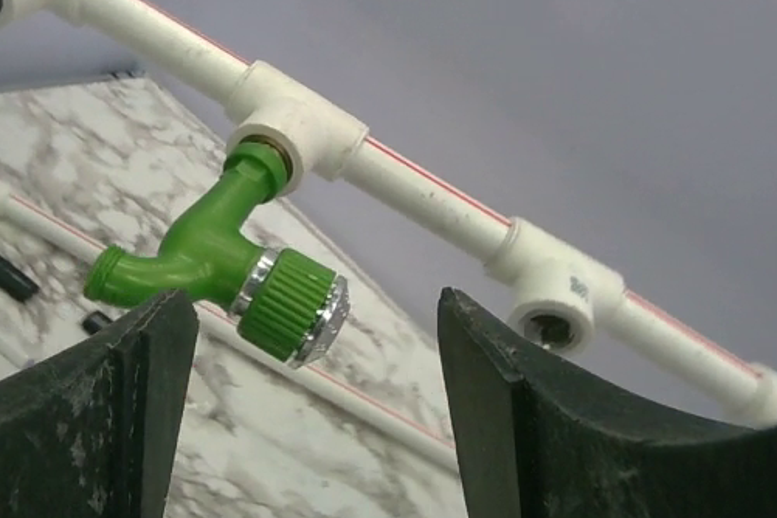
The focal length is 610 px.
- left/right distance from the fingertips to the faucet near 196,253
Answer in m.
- 0.043 m left
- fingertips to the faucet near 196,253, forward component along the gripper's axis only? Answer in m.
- 0.047 m
